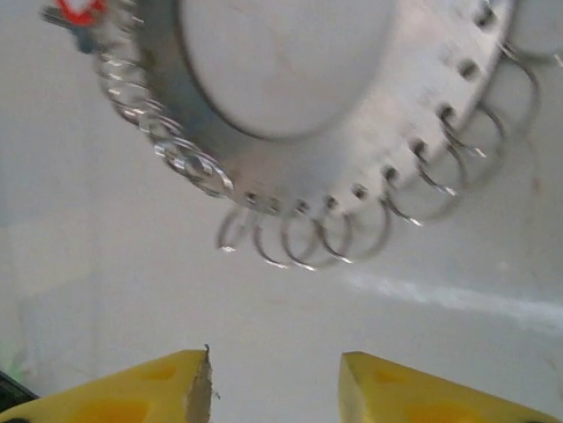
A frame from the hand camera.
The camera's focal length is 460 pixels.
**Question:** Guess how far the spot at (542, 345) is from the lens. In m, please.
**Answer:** 0.121 m

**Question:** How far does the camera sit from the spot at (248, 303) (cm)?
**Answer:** 18.7 cm

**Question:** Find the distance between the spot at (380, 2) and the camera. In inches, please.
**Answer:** 4.8 in

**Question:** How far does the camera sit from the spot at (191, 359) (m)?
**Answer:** 0.084 m

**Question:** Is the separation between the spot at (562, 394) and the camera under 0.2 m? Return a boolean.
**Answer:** true

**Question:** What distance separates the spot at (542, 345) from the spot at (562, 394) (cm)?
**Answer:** 1.4 cm

